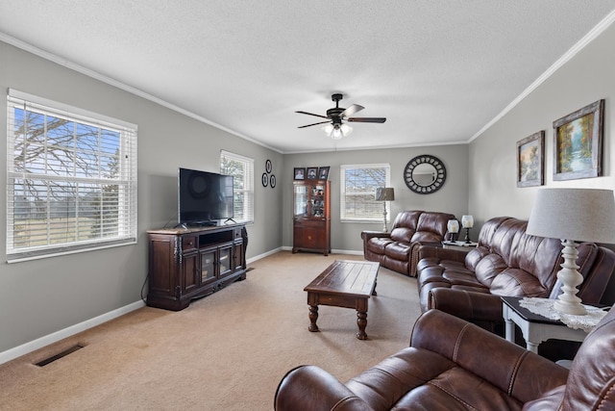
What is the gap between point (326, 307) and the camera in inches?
132

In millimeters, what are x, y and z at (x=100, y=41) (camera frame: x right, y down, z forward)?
(-1612, -1271, 2262)

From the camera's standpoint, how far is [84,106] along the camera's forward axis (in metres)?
2.77

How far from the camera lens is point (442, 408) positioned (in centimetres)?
108

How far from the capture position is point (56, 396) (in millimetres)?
1827

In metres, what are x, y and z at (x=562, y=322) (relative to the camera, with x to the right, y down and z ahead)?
(1.30, 0.60, 1.48)

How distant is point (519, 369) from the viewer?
119 centimetres

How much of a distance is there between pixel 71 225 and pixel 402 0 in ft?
10.6

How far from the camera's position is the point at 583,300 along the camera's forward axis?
173cm

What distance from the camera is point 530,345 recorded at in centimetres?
156

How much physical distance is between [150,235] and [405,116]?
3723mm

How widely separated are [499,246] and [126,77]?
416 centimetres

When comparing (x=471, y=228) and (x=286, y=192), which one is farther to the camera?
(x=286, y=192)

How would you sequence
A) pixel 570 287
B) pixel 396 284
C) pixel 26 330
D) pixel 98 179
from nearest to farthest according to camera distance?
pixel 570 287 < pixel 26 330 < pixel 98 179 < pixel 396 284

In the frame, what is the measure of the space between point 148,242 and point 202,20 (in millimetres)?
2519

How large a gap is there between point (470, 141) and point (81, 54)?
6079mm

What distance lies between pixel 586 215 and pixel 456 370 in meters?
0.99

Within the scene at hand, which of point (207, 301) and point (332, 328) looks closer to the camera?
point (332, 328)

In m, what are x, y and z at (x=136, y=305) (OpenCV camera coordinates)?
(-1.94, 1.13, 3.30)

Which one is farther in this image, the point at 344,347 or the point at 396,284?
the point at 396,284

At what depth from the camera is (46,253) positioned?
8.12 ft

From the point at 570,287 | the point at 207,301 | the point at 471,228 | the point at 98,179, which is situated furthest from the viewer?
the point at 471,228

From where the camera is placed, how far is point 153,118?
138 inches
